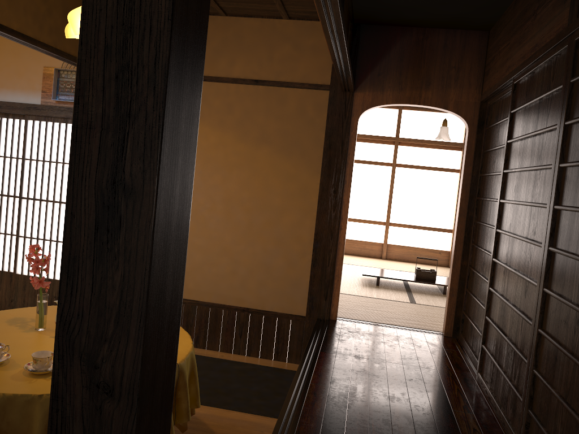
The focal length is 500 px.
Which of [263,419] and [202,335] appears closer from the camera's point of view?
[263,419]

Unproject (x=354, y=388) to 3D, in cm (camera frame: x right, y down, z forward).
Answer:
(39, 111, 299)

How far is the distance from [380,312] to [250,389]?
63.6 inches

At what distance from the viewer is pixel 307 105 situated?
4.40m

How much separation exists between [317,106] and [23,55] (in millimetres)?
2891

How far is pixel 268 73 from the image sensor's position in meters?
4.45

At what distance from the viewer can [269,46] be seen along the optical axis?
175 inches

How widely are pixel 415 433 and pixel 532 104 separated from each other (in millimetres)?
1902

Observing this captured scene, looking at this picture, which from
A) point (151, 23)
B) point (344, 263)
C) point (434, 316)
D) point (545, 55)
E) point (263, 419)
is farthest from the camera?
point (344, 263)

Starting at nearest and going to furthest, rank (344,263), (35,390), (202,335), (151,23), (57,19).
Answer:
1. (151,23)
2. (35,390)
3. (57,19)
4. (202,335)
5. (344,263)

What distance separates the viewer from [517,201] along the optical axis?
2.87 meters

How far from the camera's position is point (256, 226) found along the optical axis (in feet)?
14.8

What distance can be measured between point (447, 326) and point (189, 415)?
2569 millimetres

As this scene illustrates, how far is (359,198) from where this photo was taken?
12.6 meters

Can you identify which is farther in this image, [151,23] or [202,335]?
[202,335]

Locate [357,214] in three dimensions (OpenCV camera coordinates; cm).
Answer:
(172, 30, 1265)

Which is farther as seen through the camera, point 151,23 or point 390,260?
point 390,260

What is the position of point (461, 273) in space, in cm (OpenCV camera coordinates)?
(145, 60, 424)

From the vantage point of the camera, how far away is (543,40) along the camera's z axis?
8.88 ft

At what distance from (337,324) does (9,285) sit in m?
3.27

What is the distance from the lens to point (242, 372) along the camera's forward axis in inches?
164

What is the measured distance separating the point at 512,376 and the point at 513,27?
7.36 ft

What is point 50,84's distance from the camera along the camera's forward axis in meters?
4.78
